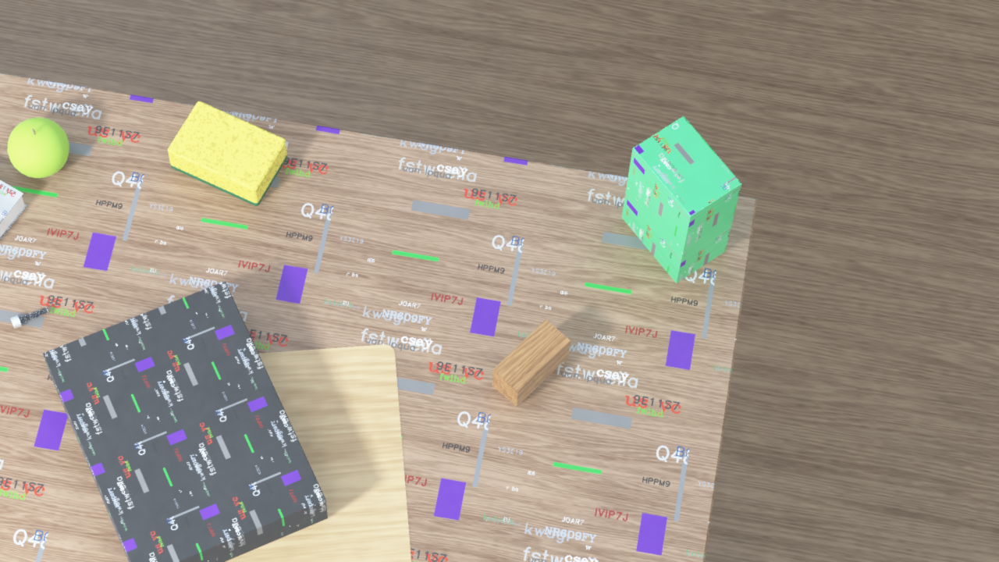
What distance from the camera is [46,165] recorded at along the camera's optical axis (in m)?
2.621

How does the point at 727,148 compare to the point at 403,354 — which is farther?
the point at 727,148

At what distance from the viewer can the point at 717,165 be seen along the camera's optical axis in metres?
2.514

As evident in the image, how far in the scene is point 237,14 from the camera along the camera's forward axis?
3.676 meters

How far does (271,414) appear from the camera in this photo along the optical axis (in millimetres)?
2490

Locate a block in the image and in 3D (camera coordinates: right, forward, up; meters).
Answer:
[531, 363], at (0.032, 2.538, -0.084)

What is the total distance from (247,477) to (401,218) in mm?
354

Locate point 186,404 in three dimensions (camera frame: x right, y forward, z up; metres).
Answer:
(-0.313, 2.492, -0.124)

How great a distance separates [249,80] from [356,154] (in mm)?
980

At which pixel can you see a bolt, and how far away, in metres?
[19,320], 2.576 metres

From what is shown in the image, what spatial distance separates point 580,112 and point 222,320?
1192 mm

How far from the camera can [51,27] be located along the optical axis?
365.7cm

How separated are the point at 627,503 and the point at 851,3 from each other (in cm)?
141.3

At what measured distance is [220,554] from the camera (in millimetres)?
2455

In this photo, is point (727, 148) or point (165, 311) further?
point (727, 148)

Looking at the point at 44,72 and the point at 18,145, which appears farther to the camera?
the point at 44,72

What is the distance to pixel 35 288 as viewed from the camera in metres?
2.604

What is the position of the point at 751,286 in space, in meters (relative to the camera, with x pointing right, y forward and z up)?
(0.354, 3.506, -0.007)

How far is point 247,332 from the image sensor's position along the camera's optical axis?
8.296ft
